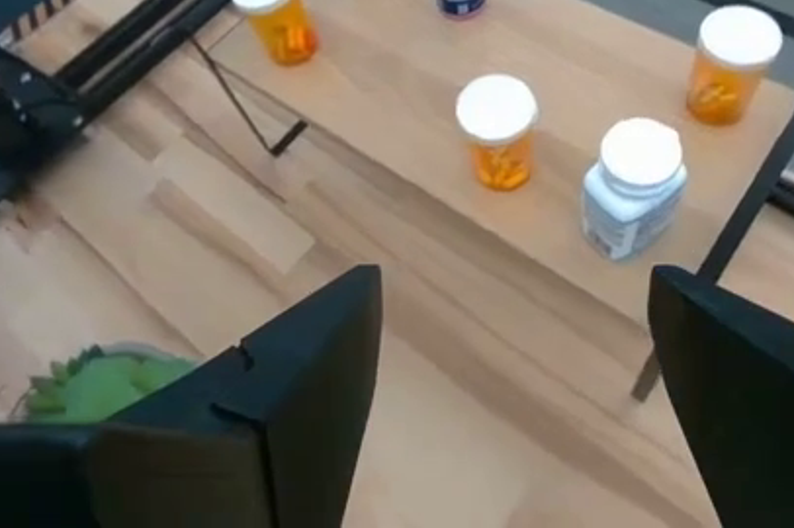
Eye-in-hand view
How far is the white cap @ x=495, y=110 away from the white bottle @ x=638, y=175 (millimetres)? 91 millimetres
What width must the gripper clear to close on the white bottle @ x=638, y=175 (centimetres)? 4.7 centimetres
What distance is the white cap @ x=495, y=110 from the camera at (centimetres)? 36.0 centimetres
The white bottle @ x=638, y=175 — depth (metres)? 0.310 metres
